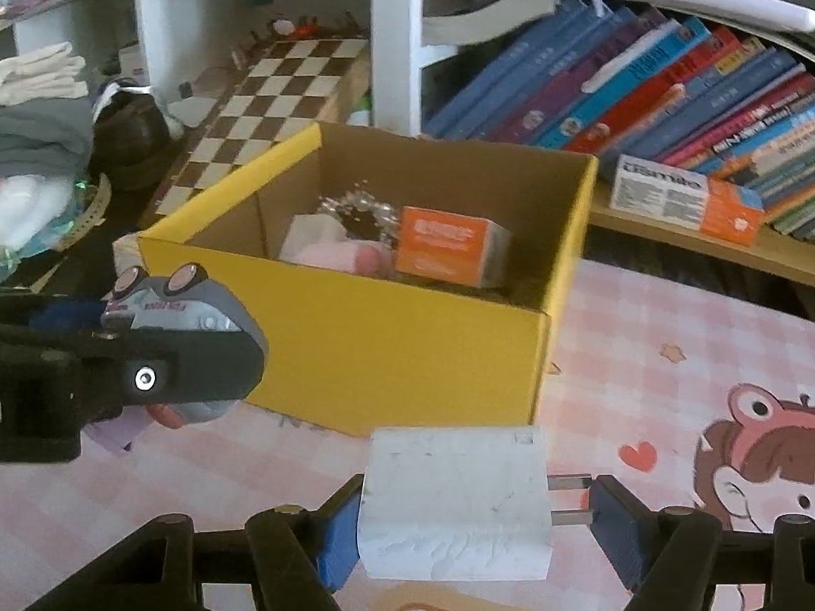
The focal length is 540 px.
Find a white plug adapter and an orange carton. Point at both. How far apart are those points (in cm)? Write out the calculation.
White plug adapter: at (455, 513), depth ≈ 12.1 cm
Orange carton: at (452, 243), depth ≈ 30.2 cm
Offset in the image plane ≈ 10.2 cm
Depth offset = 30.2 - 12.1 = 18.1 cm
Straight-line distance = √(offset in the image plane² + depth offset²) = √(10.2² + 18.1²) = 20.8 cm
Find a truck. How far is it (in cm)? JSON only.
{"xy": [176, 305], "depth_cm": 13.2}
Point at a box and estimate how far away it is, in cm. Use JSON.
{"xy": [397, 340], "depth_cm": 25.1}
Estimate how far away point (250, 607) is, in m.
0.230
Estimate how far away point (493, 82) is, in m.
0.495
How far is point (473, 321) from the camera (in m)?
0.232
